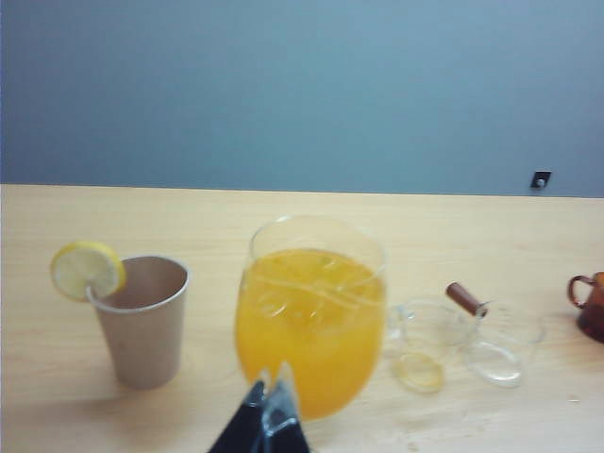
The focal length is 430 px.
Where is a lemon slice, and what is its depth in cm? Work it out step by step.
Pixel: (87, 270)
Opposite edges: (51, 278), (122, 262)
Size in pixels = √((122 − 51)² + (278 − 262)²) = 73 px
Physical size ≈ 5.3 cm
Distance from the camera = focal length × physical size / size in pixels = 430 × 5.3 / 73 = 31.2 cm
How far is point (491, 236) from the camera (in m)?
0.68
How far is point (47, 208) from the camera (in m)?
0.62
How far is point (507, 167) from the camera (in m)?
2.14
